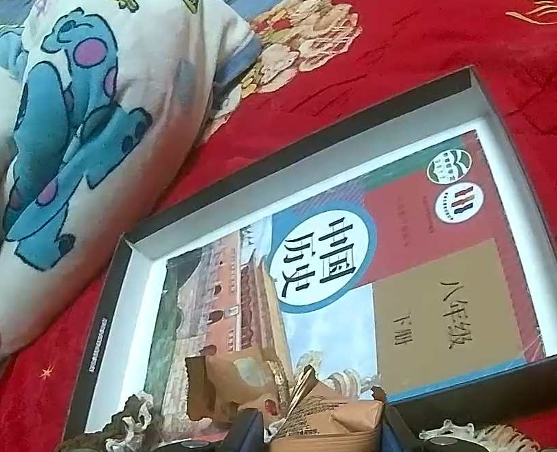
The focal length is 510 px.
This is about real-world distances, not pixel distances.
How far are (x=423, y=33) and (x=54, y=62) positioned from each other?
0.359 m

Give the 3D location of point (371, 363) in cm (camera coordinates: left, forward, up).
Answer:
(-4.7, 24.9, -6.9)

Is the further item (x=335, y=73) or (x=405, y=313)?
(x=335, y=73)

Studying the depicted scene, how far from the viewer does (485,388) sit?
17.4cm

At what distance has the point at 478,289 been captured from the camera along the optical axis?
24.0 centimetres

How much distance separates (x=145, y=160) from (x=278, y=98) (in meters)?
0.149

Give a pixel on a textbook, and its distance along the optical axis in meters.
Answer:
(392, 276), 0.279 meters

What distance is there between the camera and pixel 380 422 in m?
0.120

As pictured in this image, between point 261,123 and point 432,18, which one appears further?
point 261,123

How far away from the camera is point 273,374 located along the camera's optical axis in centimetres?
26.3

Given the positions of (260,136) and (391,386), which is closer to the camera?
(391,386)

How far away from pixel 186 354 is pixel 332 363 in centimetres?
12.0

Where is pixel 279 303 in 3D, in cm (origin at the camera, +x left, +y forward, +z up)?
(0.0, 31.9, -4.8)

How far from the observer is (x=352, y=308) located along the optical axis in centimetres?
28.2

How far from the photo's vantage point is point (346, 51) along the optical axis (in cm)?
50.2

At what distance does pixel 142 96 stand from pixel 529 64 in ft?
1.137

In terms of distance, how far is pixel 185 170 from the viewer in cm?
54.8

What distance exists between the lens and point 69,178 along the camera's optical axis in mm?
478
